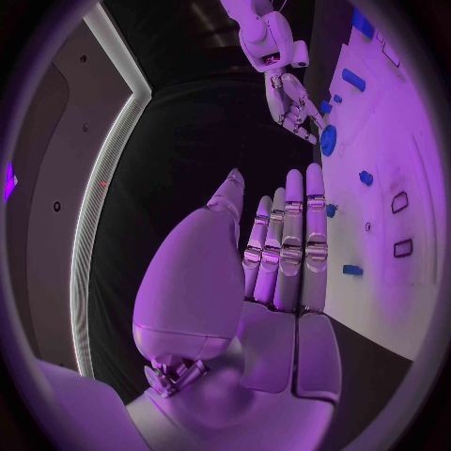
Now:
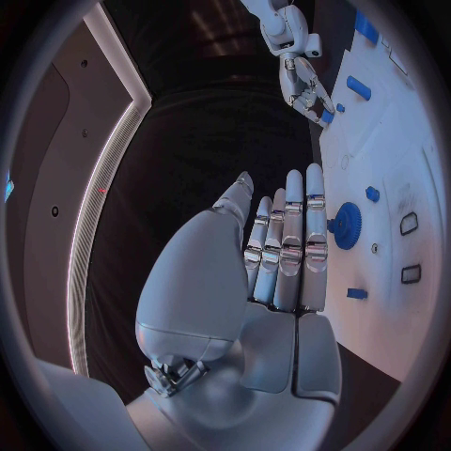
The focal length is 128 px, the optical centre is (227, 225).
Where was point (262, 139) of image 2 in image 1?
[263, 130]
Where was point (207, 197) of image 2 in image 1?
[208, 190]
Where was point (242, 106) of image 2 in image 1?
[243, 97]
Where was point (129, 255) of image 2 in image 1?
[131, 245]
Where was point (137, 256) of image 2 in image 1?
[140, 246]
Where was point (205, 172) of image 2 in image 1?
[206, 162]
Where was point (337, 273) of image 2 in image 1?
[335, 255]
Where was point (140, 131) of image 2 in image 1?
[141, 123]
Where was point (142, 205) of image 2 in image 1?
[144, 196]
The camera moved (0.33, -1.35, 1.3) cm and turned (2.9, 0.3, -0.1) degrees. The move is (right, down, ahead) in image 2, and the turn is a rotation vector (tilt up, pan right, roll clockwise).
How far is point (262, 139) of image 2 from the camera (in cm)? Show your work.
Match in image 1: (263, 130)
Lens distortion: too large to triangulate
Depth by eye ≈ 66.9 cm
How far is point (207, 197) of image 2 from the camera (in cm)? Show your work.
Match in image 1: (208, 190)
Lens distortion: too large to triangulate
Depth by eye ≈ 65.1 cm
